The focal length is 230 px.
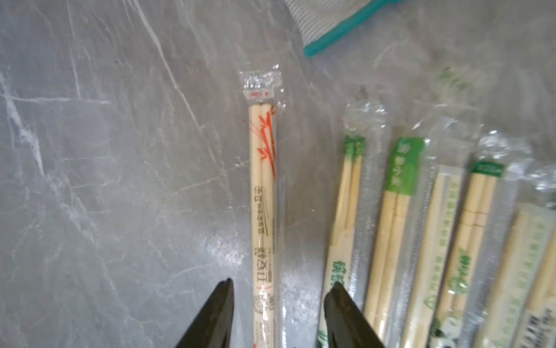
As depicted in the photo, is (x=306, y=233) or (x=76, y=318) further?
(x=76, y=318)

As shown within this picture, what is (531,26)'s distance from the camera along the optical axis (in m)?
0.11

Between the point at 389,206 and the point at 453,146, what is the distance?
1.62 inches

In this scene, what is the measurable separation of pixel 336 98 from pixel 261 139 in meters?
0.04

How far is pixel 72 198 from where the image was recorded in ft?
0.47

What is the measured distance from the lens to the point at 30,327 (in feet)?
0.50

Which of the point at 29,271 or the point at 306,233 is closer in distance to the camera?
the point at 306,233

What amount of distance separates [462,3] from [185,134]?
0.501 ft

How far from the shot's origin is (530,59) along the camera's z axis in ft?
0.36

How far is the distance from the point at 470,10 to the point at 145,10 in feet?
0.55

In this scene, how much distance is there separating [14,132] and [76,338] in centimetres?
12.8

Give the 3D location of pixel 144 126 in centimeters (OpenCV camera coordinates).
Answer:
(-7.7, -2.6, 13.2)

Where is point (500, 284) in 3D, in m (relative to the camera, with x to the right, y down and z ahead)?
(0.106, 0.049, 0.114)

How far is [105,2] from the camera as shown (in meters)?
0.13

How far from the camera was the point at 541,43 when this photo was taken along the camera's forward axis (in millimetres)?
107

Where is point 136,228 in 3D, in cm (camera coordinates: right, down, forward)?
(-8.4, 3.0, 13.8)

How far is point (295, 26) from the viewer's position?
119mm

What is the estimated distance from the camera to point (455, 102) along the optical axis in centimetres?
11.3

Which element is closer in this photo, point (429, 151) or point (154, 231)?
point (429, 151)

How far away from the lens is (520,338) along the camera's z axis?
115 mm

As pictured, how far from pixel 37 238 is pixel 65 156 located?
5.4cm
